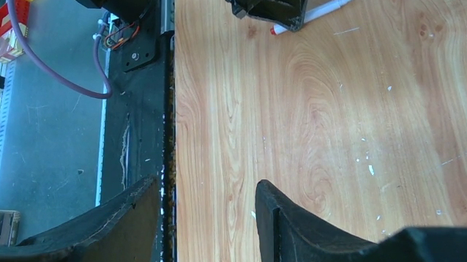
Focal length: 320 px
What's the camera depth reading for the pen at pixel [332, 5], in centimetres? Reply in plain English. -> The range from the camera to the pen at pixel [332, 5] is 30.3cm.
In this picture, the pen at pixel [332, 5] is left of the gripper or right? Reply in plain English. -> For alignment with the pen at pixel [332, 5], the direction of travel is right.
